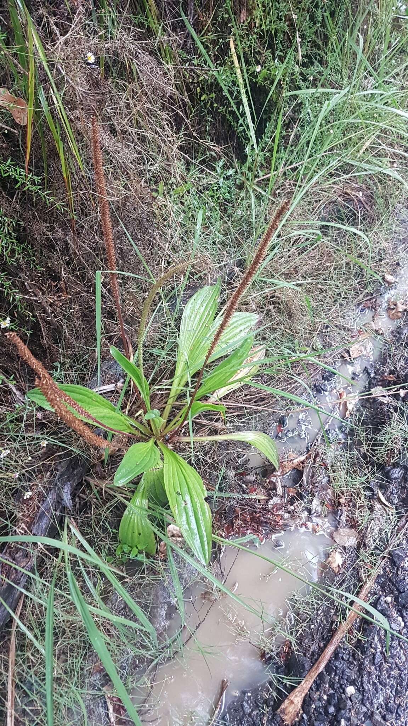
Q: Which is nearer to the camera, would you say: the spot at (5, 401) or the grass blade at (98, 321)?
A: the grass blade at (98, 321)
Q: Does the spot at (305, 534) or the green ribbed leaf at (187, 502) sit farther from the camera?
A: the spot at (305, 534)
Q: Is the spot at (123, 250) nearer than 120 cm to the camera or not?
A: yes
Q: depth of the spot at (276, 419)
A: 98.8 cm
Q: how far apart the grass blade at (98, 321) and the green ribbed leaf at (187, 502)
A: 27.8 cm
